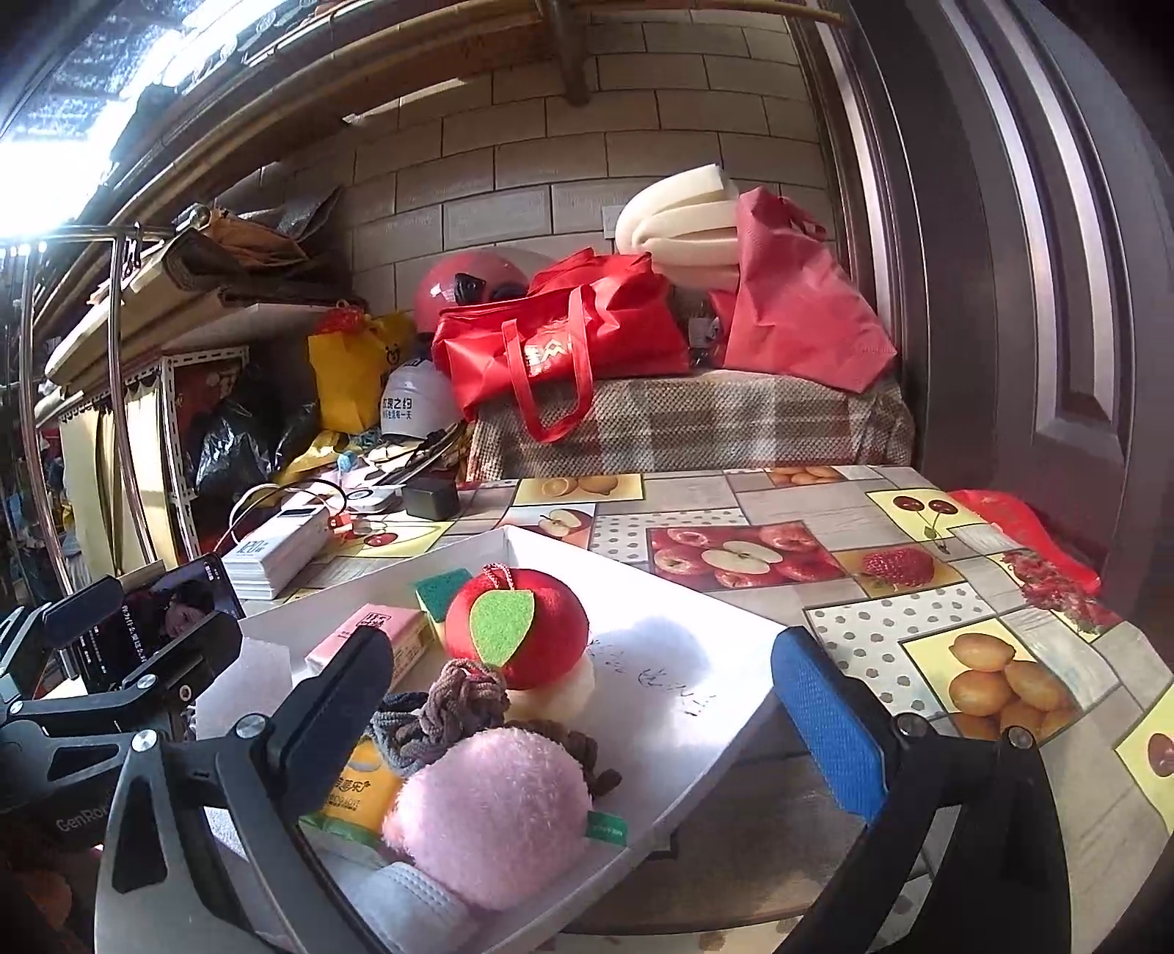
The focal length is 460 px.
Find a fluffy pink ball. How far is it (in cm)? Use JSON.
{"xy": [495, 820], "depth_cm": 10.7}
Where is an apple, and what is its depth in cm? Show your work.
Location: (679, 561)
Opposite edges: (653, 561), (702, 561)
Size in the image = 702 − 653 = 49 px
Actual size ≈ 4.1 cm
Depth = focal length × actual size ÷ size in the image = 460 × 4.1 ÷ 49 = 38.5 cm
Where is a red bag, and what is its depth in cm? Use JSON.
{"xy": [593, 316], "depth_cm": 63.0}
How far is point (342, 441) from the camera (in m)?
0.859
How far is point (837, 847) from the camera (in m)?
0.119
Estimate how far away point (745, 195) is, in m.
0.553
